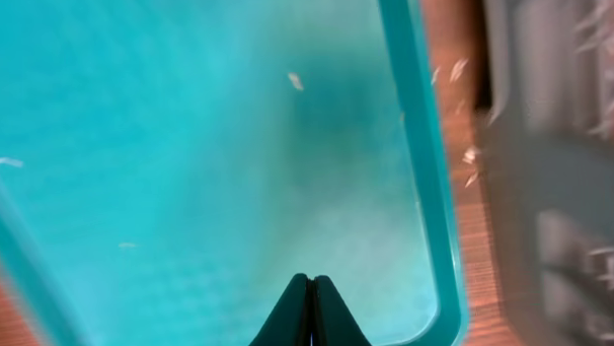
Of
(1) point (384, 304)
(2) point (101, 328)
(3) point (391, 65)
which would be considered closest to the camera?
(3) point (391, 65)

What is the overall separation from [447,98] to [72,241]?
0.274 m

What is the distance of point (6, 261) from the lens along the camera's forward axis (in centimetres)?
25.0

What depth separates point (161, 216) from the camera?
227 millimetres

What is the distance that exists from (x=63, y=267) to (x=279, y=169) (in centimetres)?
18.7

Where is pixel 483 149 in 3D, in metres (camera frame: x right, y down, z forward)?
(0.101, -0.013, 0.186)

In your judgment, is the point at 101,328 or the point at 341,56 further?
the point at 101,328

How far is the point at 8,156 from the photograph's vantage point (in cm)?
22.4

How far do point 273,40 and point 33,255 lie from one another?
24.0 centimetres

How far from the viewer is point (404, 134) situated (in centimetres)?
19.3

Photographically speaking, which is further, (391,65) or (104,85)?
(104,85)

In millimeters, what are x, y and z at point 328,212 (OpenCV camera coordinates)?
(14, 26, 214)

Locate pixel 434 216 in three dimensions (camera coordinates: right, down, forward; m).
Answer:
(0.079, 0.027, 0.204)

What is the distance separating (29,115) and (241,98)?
0.466 feet

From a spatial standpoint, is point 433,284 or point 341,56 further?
point 433,284

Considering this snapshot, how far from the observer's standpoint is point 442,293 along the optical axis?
0.223m

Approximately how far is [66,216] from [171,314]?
4.11 inches

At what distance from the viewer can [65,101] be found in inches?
8.19

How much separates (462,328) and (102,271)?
26.1cm

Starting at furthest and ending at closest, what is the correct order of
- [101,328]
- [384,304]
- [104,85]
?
[101,328] → [384,304] → [104,85]

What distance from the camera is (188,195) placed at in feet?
0.721

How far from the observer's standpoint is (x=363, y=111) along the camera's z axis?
192 mm

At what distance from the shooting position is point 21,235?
24.3 cm
